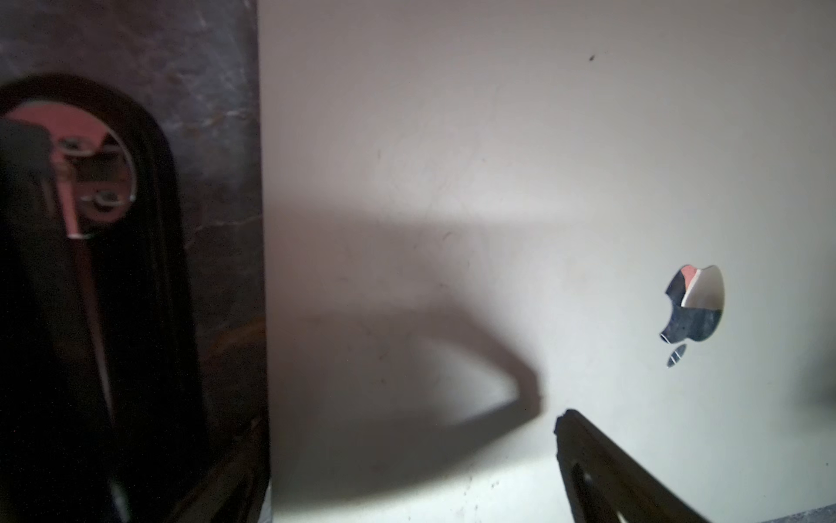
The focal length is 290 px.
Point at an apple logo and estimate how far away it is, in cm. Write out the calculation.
Location: (695, 291)
Opposite edges: (689, 338), (698, 269)
Span in pixels = sqrt((698 - 689)^2 + (338 - 269)^2) = 70 px
Real span ≈ 2.6 cm
Depth = focal length * real span / span in pixels = 290 * 2.6 / 70 = 10.8 cm
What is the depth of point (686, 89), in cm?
9.7
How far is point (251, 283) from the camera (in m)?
0.091
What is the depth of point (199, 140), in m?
0.082
